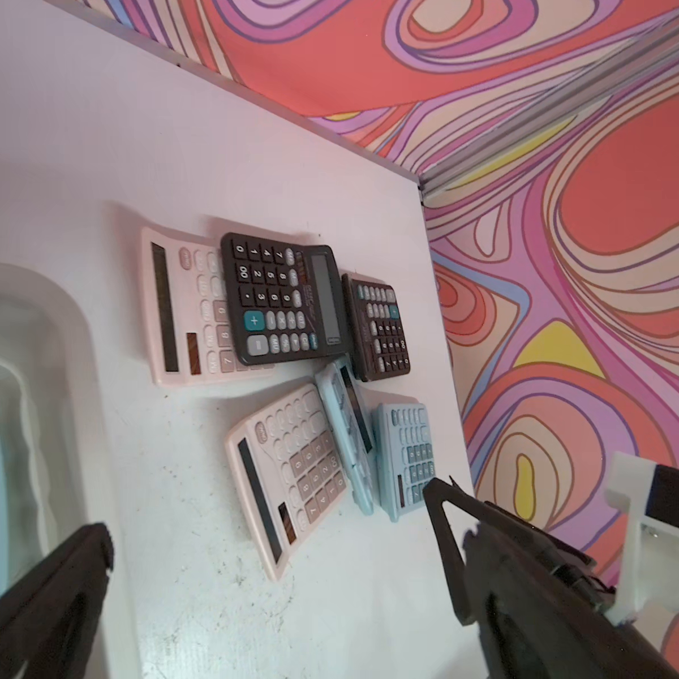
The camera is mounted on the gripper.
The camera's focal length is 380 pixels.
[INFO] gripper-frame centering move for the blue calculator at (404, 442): right: 6 in, down: 9 in
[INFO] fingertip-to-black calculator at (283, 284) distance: 12 in
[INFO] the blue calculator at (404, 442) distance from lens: 18 in
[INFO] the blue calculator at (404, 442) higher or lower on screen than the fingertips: higher
